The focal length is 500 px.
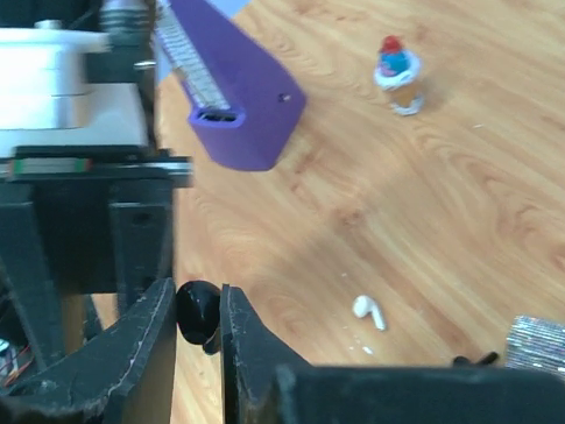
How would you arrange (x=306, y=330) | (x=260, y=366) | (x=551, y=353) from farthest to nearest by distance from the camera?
(x=306, y=330), (x=551, y=353), (x=260, y=366)

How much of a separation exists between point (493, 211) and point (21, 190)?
0.355 meters

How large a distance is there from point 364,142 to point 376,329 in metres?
0.192

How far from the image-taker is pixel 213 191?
0.564 meters

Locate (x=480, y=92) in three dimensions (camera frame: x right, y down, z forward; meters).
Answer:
(0.176, -0.107, 0.481)

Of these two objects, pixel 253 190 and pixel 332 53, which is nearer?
pixel 253 190

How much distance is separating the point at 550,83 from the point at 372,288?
0.230 metres

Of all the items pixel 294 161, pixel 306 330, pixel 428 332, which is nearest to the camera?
pixel 428 332

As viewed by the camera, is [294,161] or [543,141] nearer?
[543,141]

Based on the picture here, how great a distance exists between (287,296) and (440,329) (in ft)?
0.434

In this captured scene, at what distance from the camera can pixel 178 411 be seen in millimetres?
435

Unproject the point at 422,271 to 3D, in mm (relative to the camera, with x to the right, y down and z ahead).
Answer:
(109, 48, 412)

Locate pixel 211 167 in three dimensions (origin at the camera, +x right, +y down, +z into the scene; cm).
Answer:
(-8.5, -5.3, 58.9)

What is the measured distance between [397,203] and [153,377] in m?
0.388

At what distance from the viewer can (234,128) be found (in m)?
0.505

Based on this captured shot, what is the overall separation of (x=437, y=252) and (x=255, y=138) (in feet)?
0.694

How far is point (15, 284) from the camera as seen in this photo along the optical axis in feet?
0.602

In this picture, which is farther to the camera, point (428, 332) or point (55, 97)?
point (428, 332)

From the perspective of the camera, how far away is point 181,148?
63.1 centimetres

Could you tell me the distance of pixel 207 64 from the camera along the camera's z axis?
467mm

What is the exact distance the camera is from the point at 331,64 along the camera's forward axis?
0.590 m

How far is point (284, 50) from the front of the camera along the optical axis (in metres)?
0.644

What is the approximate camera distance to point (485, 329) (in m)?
0.369
